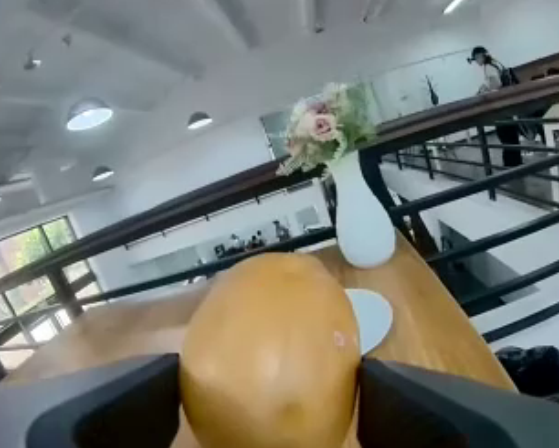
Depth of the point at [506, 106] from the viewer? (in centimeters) 57.9cm
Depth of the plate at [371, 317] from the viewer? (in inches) 13.1in
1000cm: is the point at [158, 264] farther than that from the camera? no
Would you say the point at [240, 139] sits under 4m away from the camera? no
